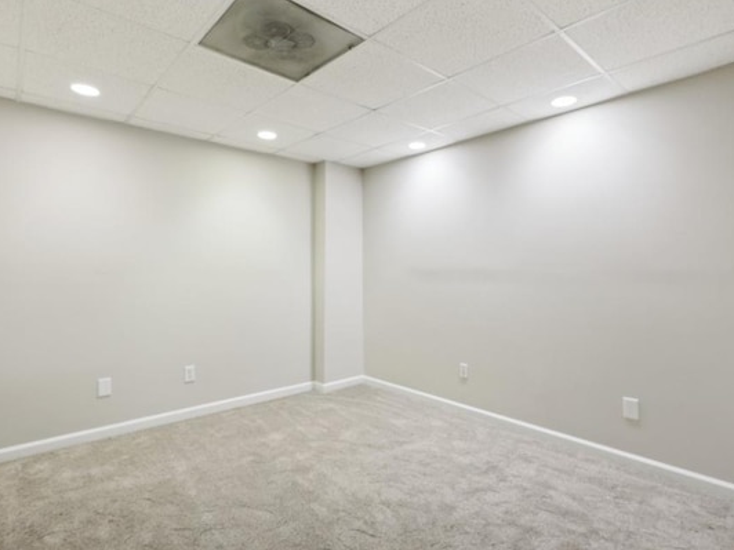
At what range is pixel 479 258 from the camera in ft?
12.0

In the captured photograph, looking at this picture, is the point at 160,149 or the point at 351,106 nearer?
the point at 351,106

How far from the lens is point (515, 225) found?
3413mm

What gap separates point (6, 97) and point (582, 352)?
4.25 metres

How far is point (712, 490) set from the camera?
96.6 inches

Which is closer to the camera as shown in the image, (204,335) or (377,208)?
(204,335)

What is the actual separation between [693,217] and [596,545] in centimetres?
188

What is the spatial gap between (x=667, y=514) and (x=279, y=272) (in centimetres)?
340

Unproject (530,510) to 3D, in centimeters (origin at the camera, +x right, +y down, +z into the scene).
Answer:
(85, 123, 226)

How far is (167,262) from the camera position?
351cm

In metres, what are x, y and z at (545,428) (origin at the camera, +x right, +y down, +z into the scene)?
(1.32, 1.14, 3.22)

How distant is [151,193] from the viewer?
3421 millimetres

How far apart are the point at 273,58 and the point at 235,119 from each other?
1011 mm

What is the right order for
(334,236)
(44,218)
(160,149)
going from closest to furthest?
(44,218) < (160,149) < (334,236)

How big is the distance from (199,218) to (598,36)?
312 cm

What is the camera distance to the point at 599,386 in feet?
9.64

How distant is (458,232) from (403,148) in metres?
0.94

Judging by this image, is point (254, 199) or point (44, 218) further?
point (254, 199)

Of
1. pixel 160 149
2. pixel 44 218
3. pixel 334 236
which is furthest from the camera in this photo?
pixel 334 236

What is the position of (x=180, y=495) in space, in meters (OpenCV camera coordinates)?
(-1.05, 1.23, 2.37)

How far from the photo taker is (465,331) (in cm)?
376

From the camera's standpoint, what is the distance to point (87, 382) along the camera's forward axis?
310 cm

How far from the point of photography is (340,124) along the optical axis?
10.8 ft
